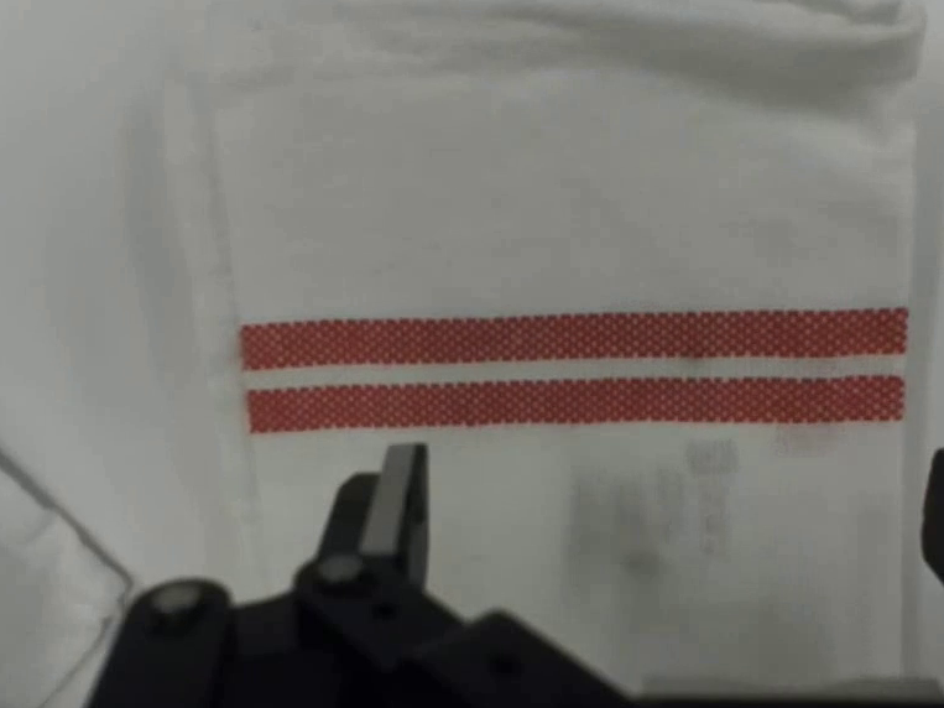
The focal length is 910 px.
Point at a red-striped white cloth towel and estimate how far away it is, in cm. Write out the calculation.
Position in the image: (547, 229)
Edge pixels: (202, 339), (906, 334)
Size in pixels = sqrt((906 - 202)**2 + (339 - 334)**2) = 704 px
Actual size ~ 16.4 cm
Depth = focal length * actual size / size in pixels = 910 * 16.4 / 704 = 21.2 cm
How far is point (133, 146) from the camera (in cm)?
20.8
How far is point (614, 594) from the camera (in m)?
0.224
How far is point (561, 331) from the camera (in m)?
0.209
